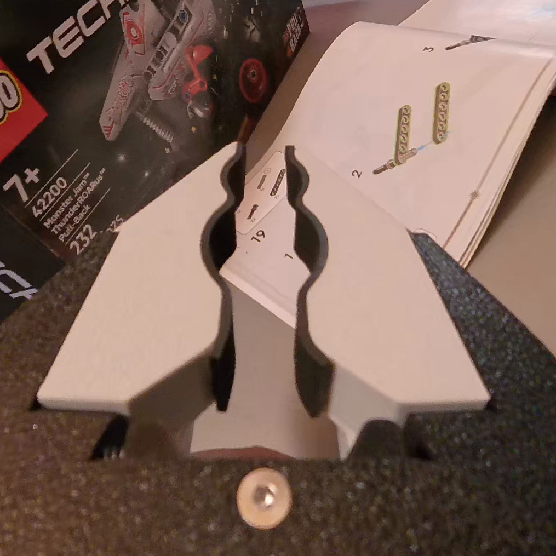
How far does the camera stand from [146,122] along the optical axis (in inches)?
7.55

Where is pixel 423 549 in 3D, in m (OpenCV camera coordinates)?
(0.015, 0.027, 0.053)

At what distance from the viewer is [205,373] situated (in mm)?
73

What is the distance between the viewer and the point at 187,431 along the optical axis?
176mm

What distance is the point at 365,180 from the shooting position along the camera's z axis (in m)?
0.21

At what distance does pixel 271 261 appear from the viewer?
215mm

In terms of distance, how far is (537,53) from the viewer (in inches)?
7.12

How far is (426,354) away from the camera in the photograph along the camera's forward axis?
75mm

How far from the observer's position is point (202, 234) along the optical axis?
3.72 inches

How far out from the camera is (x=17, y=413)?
0.07 m

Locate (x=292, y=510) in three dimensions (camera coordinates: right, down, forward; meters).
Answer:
(0.001, 0.025, 0.056)

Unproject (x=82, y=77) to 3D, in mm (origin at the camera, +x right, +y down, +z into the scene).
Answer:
(-76, -79, 158)
